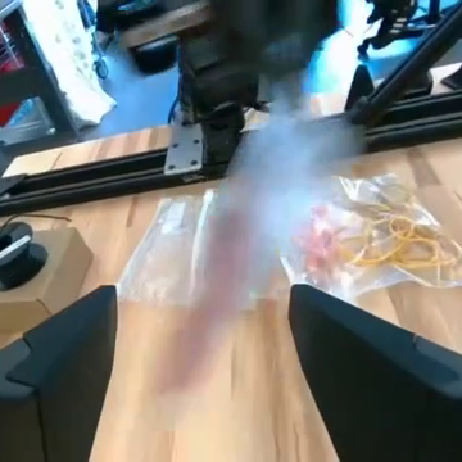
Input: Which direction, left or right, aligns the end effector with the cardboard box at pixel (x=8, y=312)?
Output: Left.
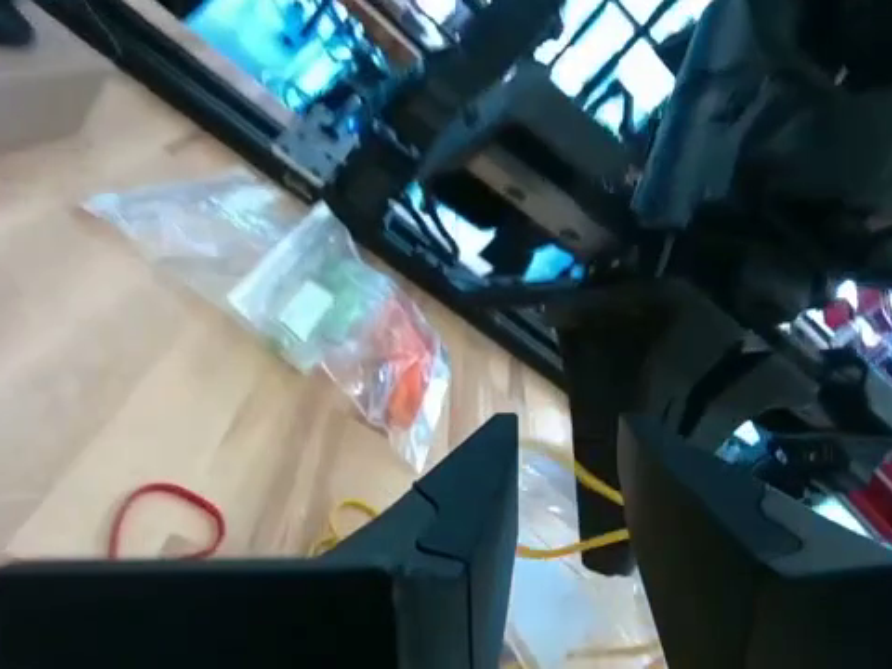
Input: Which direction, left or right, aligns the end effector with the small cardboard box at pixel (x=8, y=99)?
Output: Left.
